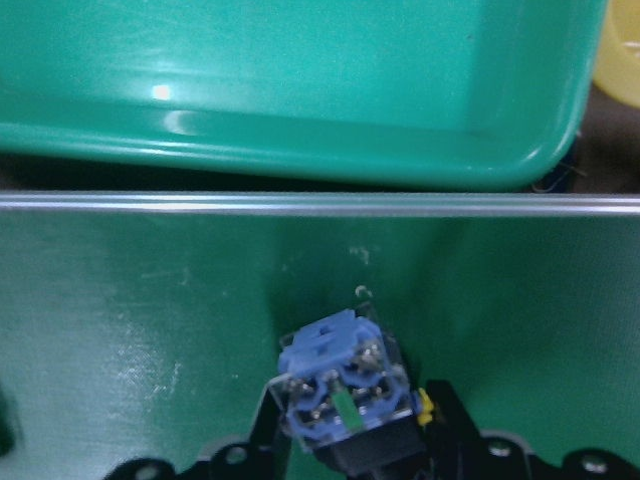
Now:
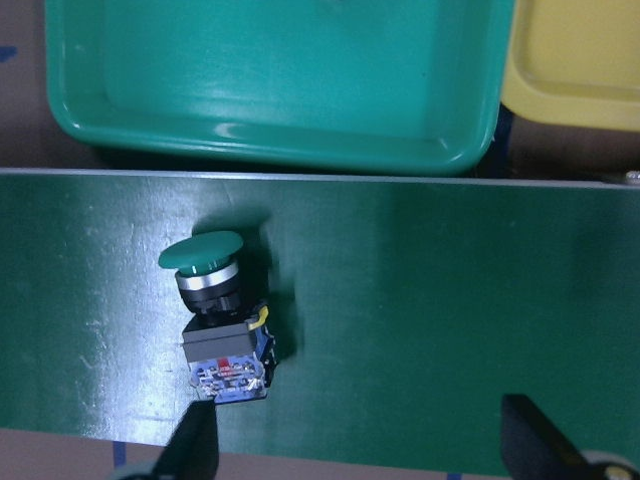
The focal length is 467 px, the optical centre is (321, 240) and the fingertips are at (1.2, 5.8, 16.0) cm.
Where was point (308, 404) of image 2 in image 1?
out of view
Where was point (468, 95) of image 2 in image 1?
[540, 71]
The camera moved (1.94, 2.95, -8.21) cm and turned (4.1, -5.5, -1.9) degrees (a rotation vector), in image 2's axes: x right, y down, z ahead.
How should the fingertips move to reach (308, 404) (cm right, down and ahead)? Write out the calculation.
In image 1: out of view, so can't triangulate
Depth by eye ~ 24.0 cm
Right of the camera = (x - centre x) * depth / focal length = (308 - 321) * 24.0 / 467 = -0.7 cm
Down from the camera = (y - centre y) * depth / focal length = (404 - 240) * 24.0 / 467 = 8.4 cm
Offset = (right, down, depth) - fingertips = (-0.7, 8.4, 24.0) - (1.2, 5.8, 16.0) = (-1.9, 2.6, 8.0) cm
Would closing now pinch that exact spot? no
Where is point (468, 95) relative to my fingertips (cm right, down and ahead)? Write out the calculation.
In image 1: (540, 71)
Lens distortion: small
With the camera's turn undone = (540, 71) rotated by (-4.1, 5.5, 1.9) degrees = (597, 108)
Parallax in x = 597 - 468 = 129 px
Pixels from centre = 597 - 321 = 276 px
Depth = (focal length * move right - pixels from centre * move ahead) / parallax = (467 * 1.94 - 276 * (-8.21)) / 129 = (905.98 - (-2265.96)) / 129 = 3171.94 / 129 = 24.6 cm
Right of the camera = (x - centre x) * depth / focal length = (468 - 321) * 24.6 / 467 = 7.7 cm
Down from the camera = (y - centre y) * depth / focal length = (95 - 240) * 24.6 / 467 = -7.6 cm
Offset = (right, down, depth) - fingertips = (7.7, -7.6, 24.6) - (1.2, 5.8, 16.0) = (6.5, -13.4, 8.6) cm
Would closing now pinch that exact spot? no
